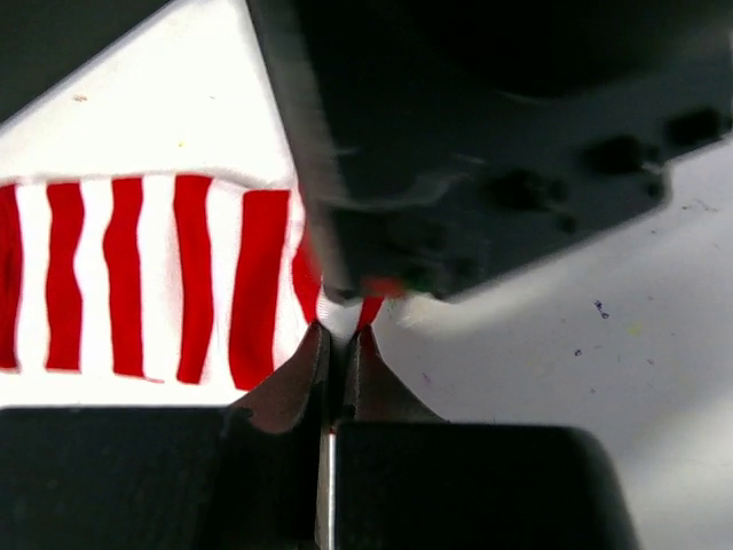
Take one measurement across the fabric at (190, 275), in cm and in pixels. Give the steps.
True span ~ 8.2 cm
Opposite edges: (190, 174), (190, 383)
Span in the image = 383 - 174 = 209 px
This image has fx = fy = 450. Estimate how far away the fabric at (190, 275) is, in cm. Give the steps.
Distance = focal length * true span / span in the image = 450 * 8.2 / 209 = 17.7 cm
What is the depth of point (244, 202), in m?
0.170
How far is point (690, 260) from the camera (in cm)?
14.3
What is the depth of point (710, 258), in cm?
14.2
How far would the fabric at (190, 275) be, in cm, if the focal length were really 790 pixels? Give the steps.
Distance = focal length * true span / span in the image = 790 * 8.2 / 209 = 31.0 cm
